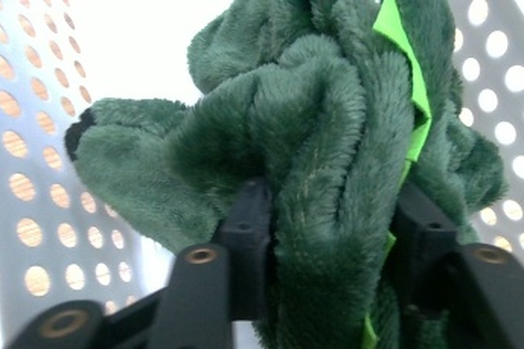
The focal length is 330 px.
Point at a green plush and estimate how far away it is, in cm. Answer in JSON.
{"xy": [306, 118], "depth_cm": 8.0}
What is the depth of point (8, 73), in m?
0.106
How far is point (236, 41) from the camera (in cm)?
11.0
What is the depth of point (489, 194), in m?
0.126
